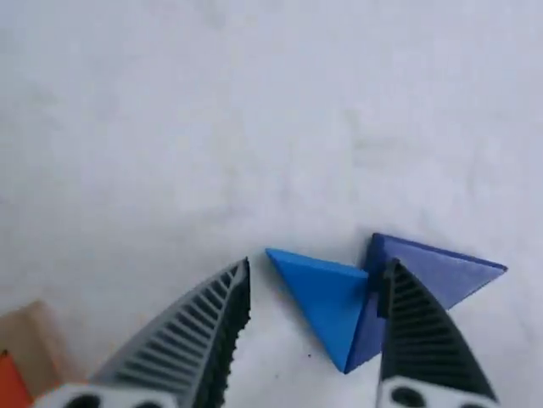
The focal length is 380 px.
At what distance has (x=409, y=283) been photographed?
113 millimetres

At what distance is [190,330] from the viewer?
97mm

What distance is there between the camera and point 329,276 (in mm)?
128

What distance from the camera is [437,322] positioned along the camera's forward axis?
101mm

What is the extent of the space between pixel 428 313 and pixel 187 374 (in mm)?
64

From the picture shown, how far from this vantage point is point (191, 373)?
86mm

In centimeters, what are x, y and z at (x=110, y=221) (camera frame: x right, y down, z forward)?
(-5.1, 0.7, 13.0)

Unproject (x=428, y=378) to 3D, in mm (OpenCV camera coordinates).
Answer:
(37, 40, 87)

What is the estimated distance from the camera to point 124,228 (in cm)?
13.1

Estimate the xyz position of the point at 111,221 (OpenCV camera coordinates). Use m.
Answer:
(-0.051, 0.007, 0.130)

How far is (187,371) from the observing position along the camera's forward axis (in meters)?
0.087

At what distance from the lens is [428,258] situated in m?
0.133

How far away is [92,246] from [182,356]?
6.0 cm

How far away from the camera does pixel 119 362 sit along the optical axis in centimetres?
8.9
